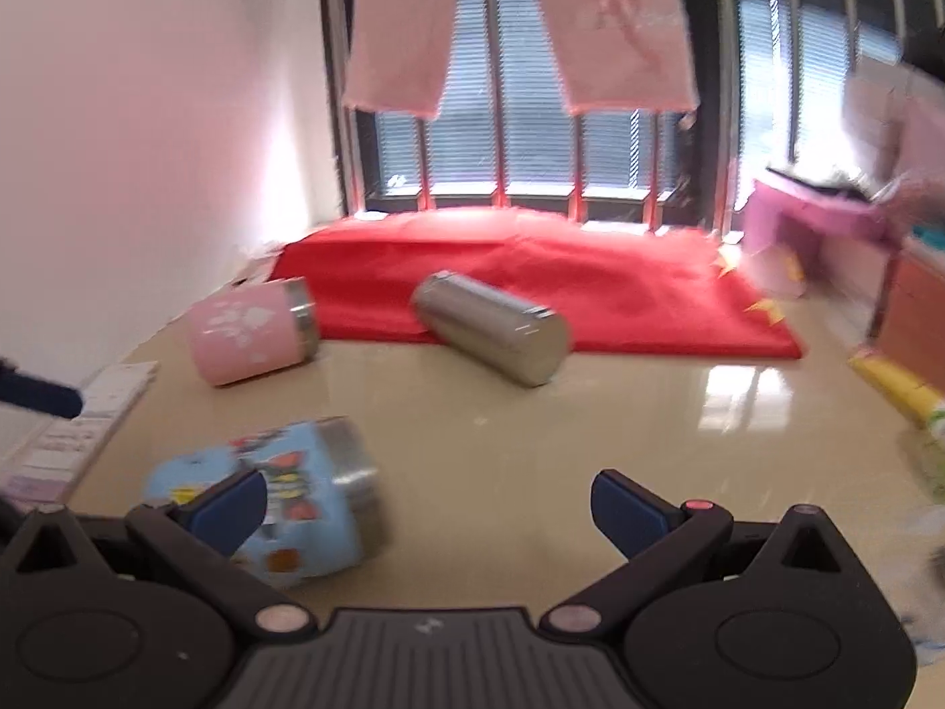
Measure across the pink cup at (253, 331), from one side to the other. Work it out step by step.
Real span ≈ 8.5 cm
Edge pixels: (240, 284), (265, 373)
Span in pixels = √((265 - 240)² + (373 - 284)²) = 92 px
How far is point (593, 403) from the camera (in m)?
0.39
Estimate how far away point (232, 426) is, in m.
0.39
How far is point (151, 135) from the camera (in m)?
0.53
